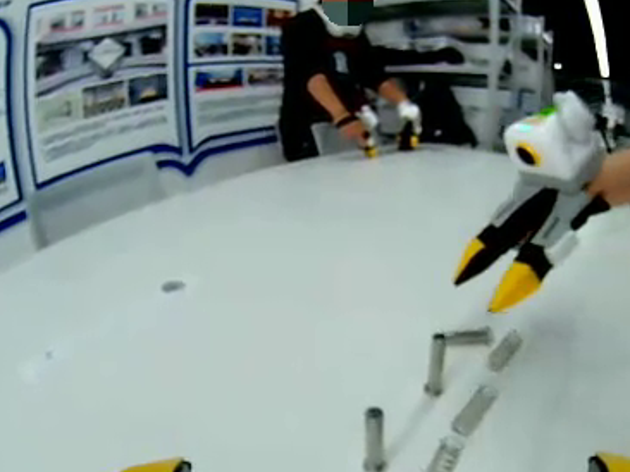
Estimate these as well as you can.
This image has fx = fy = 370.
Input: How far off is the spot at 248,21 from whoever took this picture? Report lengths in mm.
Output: 2266
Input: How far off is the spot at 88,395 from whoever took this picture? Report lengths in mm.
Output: 301
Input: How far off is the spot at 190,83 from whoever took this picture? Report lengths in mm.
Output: 2121
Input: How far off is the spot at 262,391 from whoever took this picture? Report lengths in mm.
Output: 299
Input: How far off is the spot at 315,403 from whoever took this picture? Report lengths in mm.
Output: 281
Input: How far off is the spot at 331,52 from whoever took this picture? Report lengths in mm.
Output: 1472
